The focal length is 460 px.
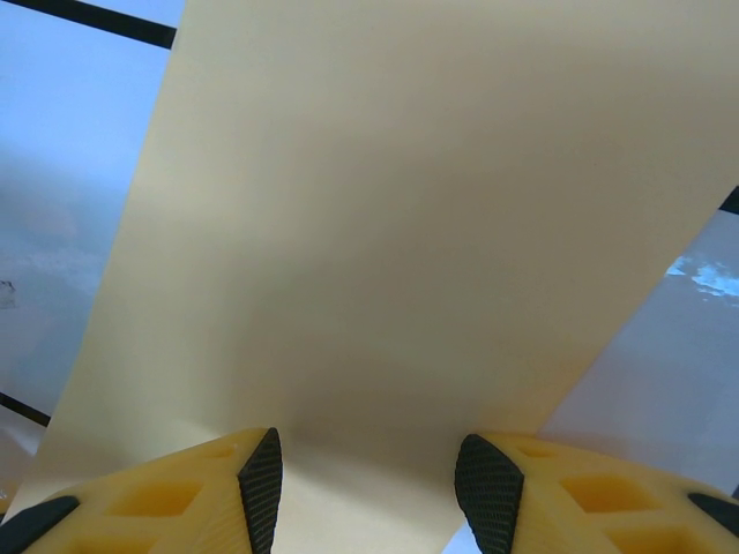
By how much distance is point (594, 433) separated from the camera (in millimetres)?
79

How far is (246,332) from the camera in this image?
94 millimetres

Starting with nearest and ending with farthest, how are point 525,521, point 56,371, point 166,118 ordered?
point 525,521, point 166,118, point 56,371

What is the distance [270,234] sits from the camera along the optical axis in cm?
8.8

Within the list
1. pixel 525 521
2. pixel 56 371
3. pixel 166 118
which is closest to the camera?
pixel 525 521

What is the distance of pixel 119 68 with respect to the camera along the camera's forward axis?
0.288ft

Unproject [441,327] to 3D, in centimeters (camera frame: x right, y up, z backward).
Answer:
(1.3, -0.8, -8.3)

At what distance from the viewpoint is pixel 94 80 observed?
90 millimetres

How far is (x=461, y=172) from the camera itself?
7.5 cm

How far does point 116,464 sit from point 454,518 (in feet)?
0.279

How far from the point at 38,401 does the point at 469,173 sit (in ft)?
0.395

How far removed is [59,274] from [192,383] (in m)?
0.041

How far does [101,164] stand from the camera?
9.4cm

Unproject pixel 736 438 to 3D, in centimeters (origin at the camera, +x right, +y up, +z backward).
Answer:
(6.0, -2.5, -7.3)

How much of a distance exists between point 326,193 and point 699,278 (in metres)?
0.062

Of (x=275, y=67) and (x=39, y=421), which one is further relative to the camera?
(x=39, y=421)

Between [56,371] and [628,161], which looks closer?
[628,161]

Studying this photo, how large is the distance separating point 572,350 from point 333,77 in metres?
0.062

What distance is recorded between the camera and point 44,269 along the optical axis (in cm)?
10.6

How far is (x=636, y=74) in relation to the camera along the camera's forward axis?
0.065 metres

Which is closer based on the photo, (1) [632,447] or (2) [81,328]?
(1) [632,447]

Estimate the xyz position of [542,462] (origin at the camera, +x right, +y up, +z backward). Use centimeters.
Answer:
(2.7, -2.8, -7.0)

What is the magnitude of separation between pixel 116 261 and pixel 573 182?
9.3 centimetres
